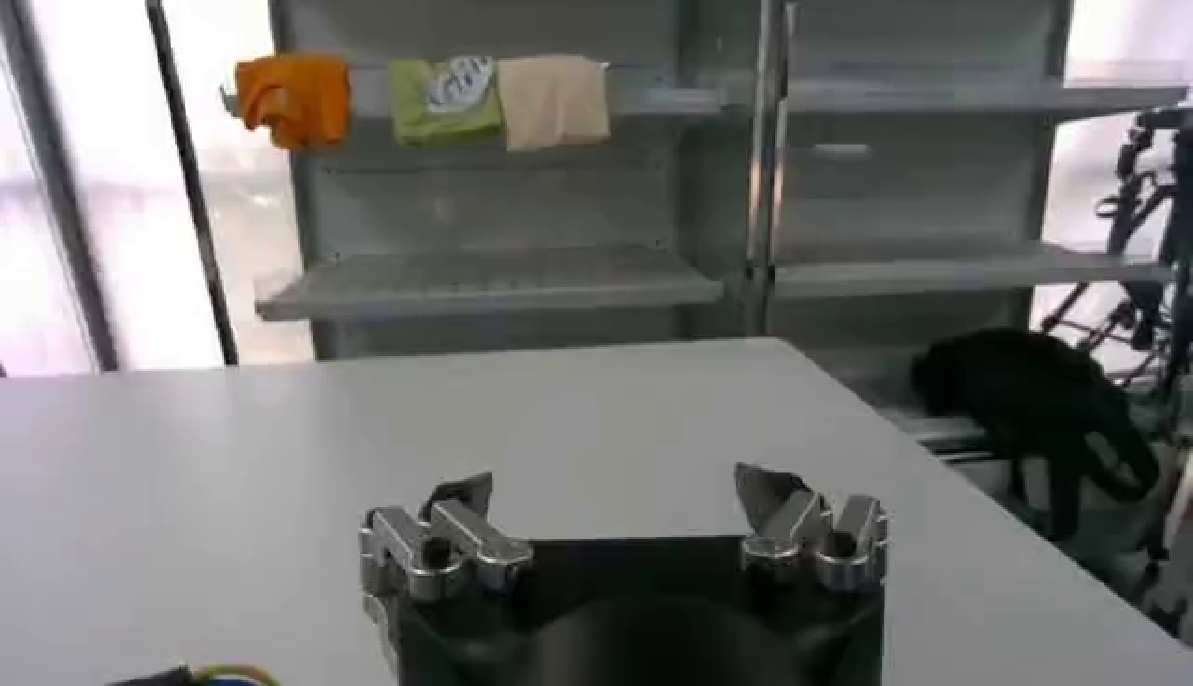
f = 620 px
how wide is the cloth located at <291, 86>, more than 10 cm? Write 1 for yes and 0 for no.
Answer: 1
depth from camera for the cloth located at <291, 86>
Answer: about 104.4 cm
